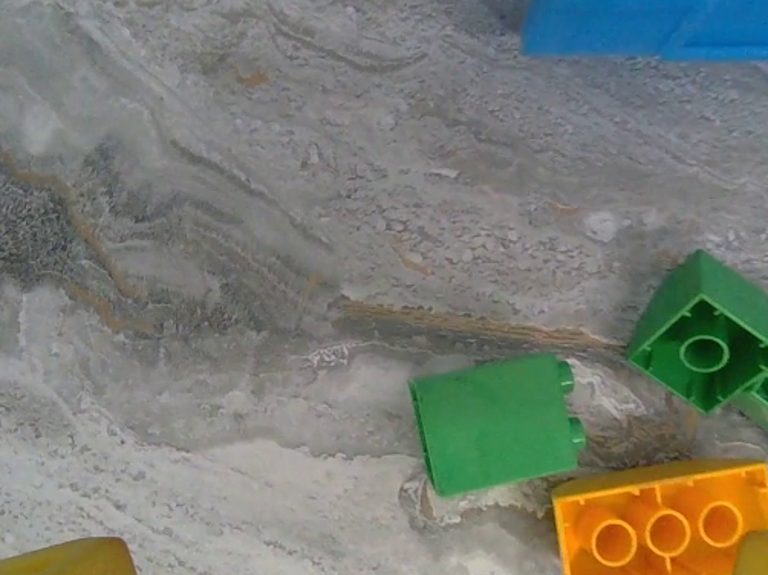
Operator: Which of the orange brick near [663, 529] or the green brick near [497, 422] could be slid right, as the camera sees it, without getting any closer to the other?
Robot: the orange brick
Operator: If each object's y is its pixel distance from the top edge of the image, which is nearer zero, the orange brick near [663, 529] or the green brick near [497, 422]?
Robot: the green brick
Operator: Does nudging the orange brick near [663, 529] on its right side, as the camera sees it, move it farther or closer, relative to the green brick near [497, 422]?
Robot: closer
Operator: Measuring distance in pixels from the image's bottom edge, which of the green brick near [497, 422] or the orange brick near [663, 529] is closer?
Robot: the orange brick
